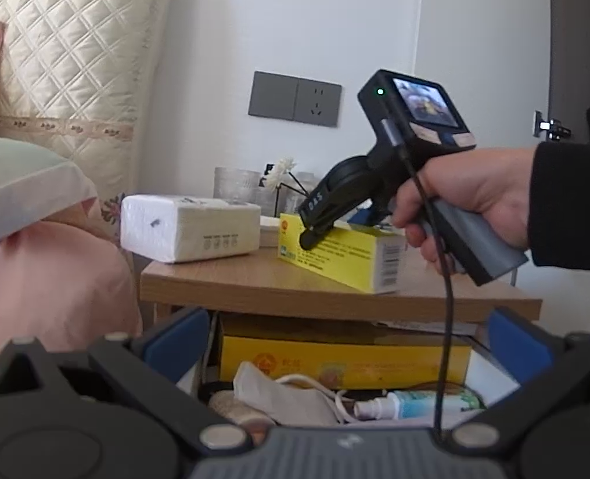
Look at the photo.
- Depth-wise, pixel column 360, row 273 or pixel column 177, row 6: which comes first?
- pixel column 360, row 273
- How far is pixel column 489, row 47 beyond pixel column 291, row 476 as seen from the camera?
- 73.9 centimetres
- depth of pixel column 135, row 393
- 7.4 centimetres
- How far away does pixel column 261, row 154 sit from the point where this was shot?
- 79.3 centimetres
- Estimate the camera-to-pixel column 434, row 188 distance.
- 29.8 centimetres
